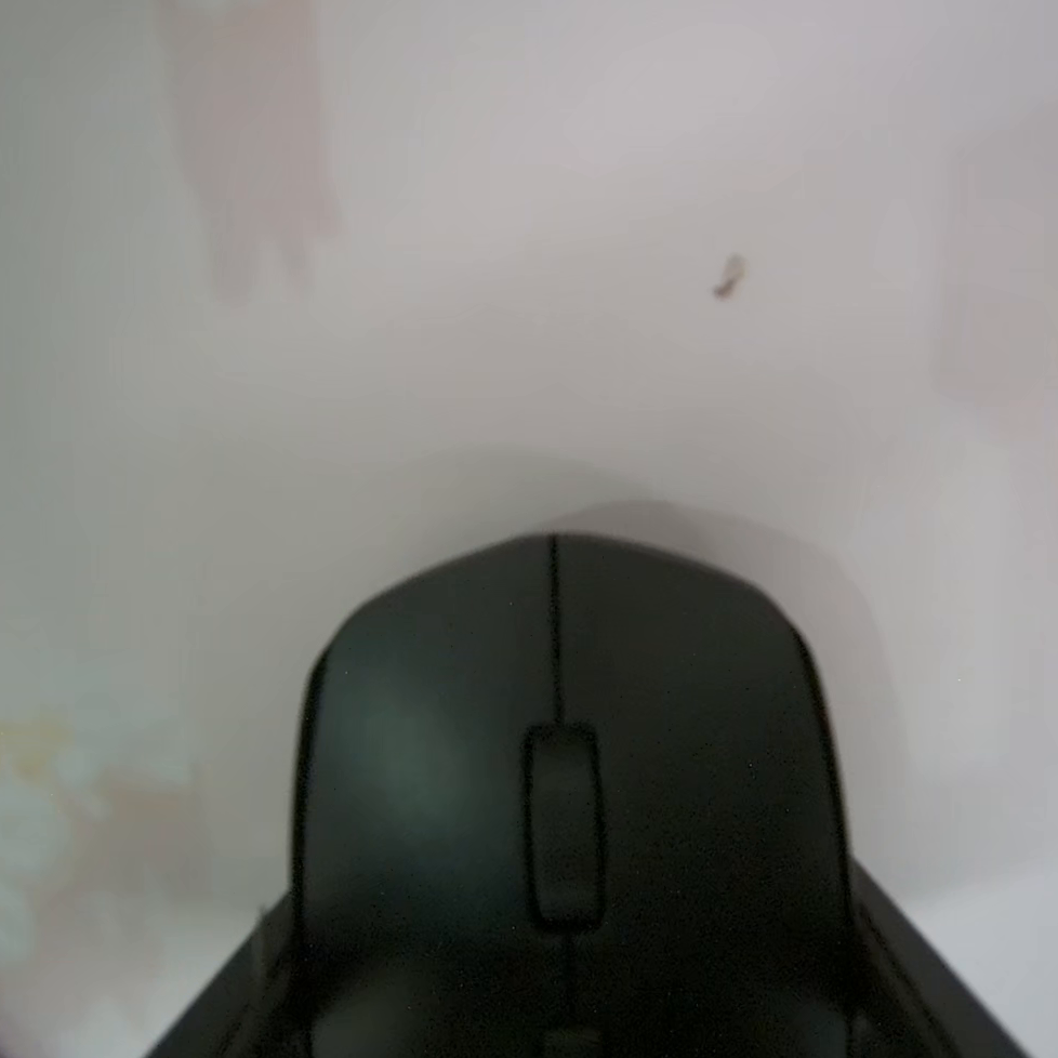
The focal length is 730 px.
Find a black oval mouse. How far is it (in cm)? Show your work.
Position in the image: (633, 973)
Edge pixels: (293, 843), (846, 843)
Size in pixels = 846 - 293 = 553 px
Physical size ≈ 5.6 cm
Depth = focal length * physical size / size in pixels = 730 * 5.6 / 553 = 7.4 cm
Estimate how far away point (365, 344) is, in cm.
7.4
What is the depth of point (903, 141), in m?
0.071
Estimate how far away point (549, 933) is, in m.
0.068
